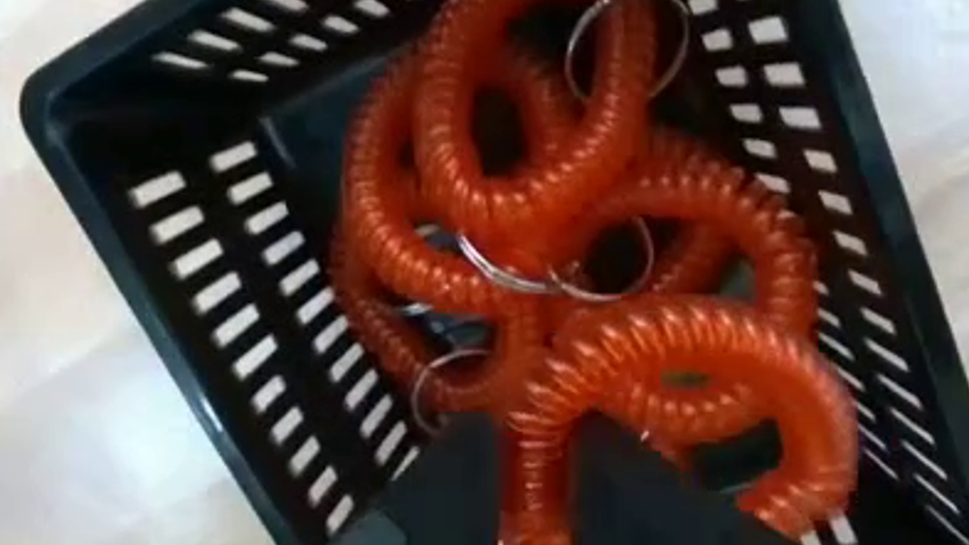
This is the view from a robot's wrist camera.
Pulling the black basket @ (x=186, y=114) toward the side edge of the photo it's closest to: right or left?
Left.
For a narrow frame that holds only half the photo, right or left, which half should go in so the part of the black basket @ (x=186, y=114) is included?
Left.
